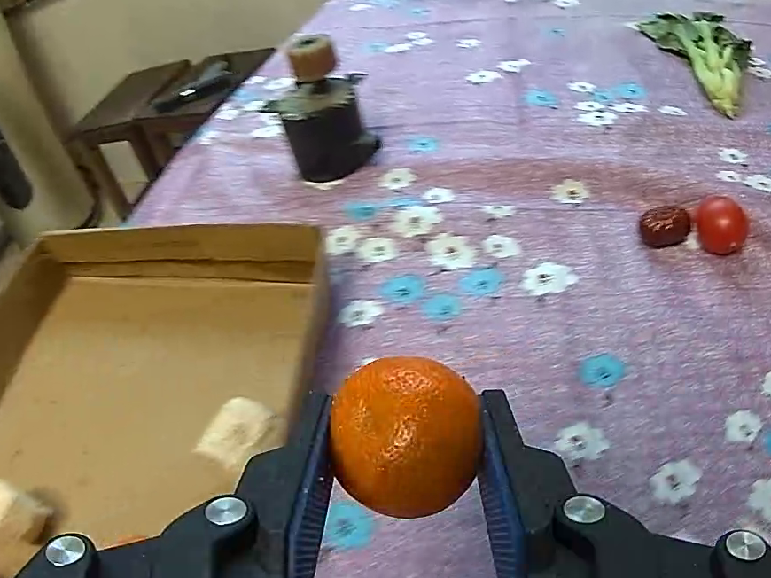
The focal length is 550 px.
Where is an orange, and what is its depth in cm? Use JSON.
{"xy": [406, 436], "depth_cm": 9.8}
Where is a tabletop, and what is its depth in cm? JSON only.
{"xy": [608, 306], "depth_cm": 25.5}
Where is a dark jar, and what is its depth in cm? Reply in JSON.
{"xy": [329, 133], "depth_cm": 35.0}
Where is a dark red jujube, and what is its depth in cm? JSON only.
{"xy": [663, 226], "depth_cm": 26.6}
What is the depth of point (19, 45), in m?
1.54
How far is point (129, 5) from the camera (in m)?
1.39
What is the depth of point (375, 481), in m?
0.10
